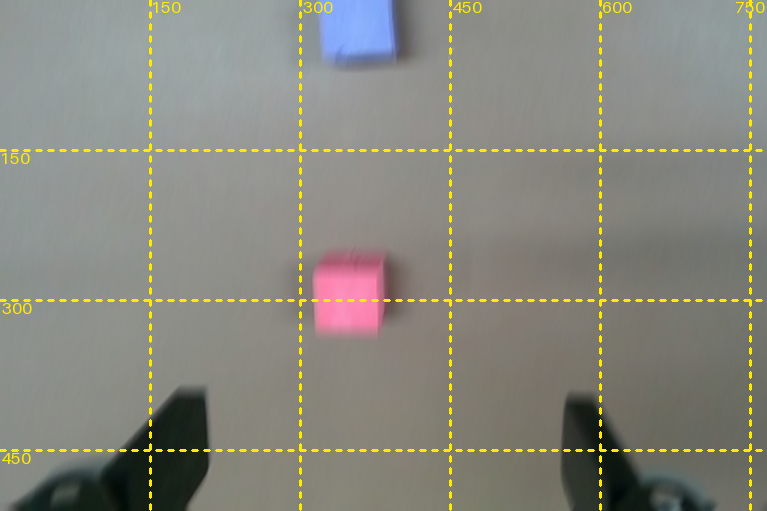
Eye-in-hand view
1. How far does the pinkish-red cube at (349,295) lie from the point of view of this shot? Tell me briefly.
The distance from the camera to the pinkish-red cube at (349,295) is 55.9 cm.
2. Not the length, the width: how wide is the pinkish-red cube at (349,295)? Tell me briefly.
The estimated width of the pinkish-red cube at (349,295) is 6.5 cm.
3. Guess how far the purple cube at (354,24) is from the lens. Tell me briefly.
The distance between the lens and the purple cube at (354,24) is 51.6 cm.
